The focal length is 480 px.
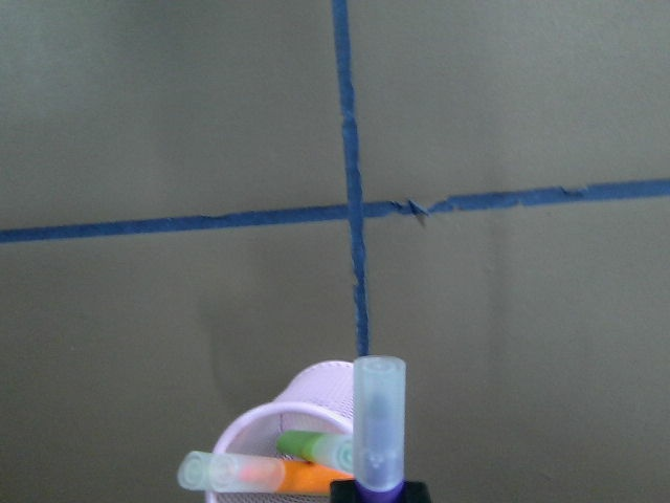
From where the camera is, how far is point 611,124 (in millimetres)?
280

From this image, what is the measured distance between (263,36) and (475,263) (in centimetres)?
20.5

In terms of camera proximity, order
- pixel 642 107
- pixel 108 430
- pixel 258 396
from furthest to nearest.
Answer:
1. pixel 108 430
2. pixel 258 396
3. pixel 642 107

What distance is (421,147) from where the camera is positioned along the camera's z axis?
0.996ft

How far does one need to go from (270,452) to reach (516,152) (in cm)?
21.9

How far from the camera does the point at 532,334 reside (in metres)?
0.291

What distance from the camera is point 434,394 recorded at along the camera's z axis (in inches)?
11.94

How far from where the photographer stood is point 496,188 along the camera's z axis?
294 mm

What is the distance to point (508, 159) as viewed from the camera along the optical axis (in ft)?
0.960

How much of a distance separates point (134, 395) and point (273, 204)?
6.80 inches

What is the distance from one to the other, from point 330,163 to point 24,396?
29.6cm

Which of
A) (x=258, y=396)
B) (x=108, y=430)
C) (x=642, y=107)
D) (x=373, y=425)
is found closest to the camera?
(x=373, y=425)

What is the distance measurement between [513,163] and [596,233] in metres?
0.062

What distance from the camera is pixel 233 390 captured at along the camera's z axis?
0.333m

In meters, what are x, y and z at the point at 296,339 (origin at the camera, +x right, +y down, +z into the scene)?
(-0.026, 0.059, 0.323)

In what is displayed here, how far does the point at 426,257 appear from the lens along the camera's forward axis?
0.304m

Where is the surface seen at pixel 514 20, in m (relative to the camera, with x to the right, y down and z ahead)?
(0.107, -0.138, 0.291)

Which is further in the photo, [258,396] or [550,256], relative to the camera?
[258,396]

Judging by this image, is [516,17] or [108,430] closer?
[516,17]

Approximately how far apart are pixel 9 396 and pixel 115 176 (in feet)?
0.634

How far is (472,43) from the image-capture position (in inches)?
11.66

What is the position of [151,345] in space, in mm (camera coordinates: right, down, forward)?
(-133, 68, 347)

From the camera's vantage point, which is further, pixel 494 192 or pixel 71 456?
pixel 71 456
